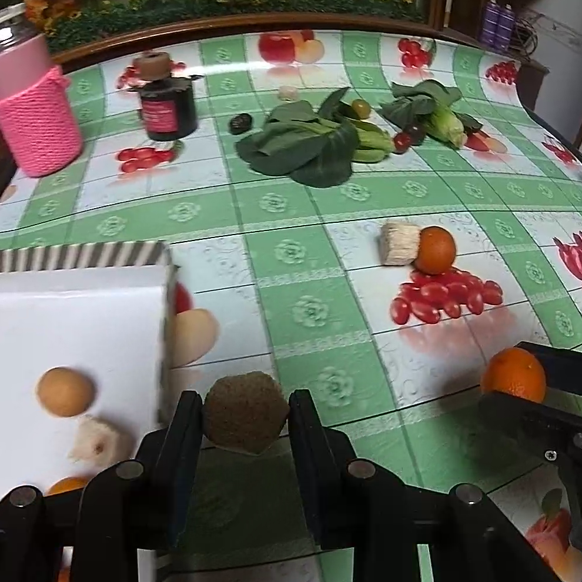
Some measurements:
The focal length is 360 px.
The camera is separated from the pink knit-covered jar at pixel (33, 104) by 25.7 centimeters.
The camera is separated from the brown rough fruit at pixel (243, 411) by 11.0 centimeters.
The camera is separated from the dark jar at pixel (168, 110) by 31.2 centimeters.
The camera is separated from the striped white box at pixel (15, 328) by 20.1 centimeters.
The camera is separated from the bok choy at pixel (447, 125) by 30.9 centimeters.
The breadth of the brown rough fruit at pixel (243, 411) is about 2.7 centimeters.
